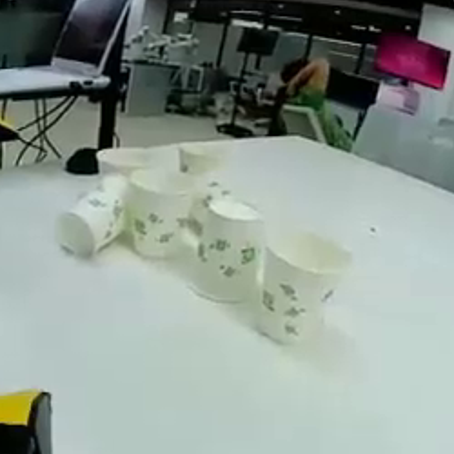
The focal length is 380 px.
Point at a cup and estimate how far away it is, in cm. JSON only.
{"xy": [307, 266], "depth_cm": 31.4}
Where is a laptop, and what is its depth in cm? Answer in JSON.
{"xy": [95, 22], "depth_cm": 61.7}
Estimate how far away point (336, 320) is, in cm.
37.2
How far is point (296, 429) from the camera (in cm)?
23.6
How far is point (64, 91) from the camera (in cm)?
53.6
